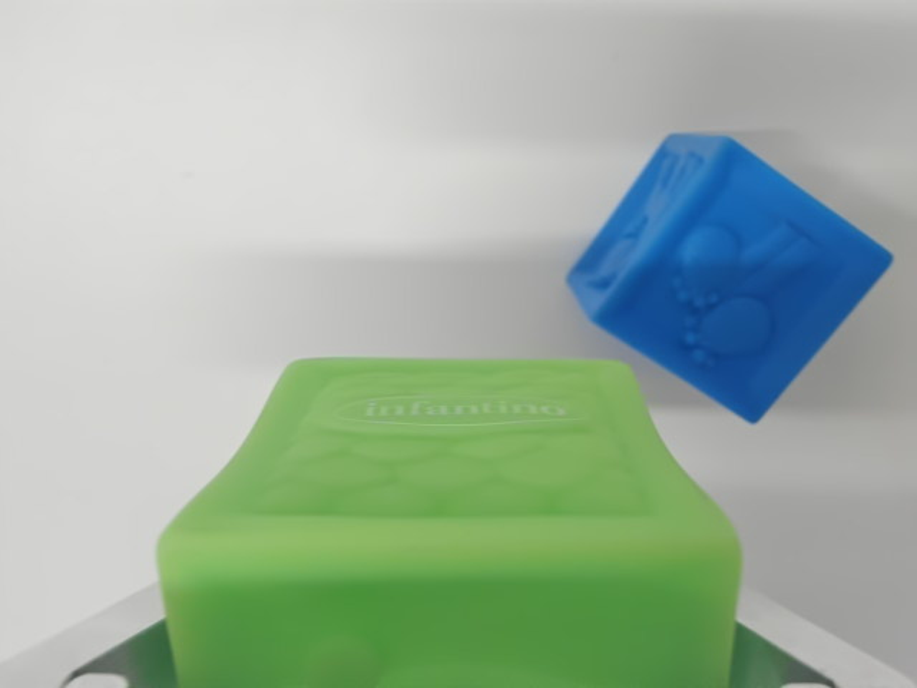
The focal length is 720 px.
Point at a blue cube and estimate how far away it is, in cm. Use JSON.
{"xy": [721, 271], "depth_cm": 18.2}
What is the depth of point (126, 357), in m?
0.239
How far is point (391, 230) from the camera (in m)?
0.228
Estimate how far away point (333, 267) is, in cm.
23.1
